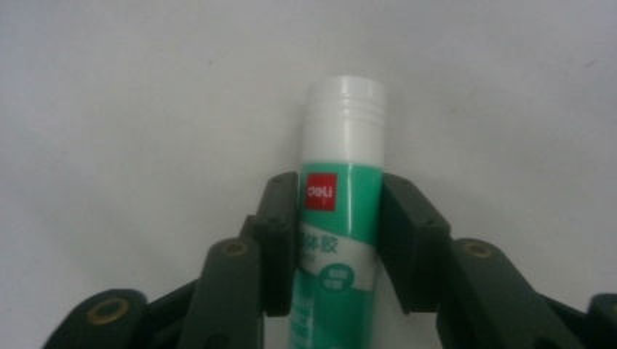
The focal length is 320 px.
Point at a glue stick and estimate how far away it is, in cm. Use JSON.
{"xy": [341, 170], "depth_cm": 8.1}
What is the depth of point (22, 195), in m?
0.122
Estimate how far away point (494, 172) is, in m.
0.110
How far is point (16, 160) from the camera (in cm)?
12.4
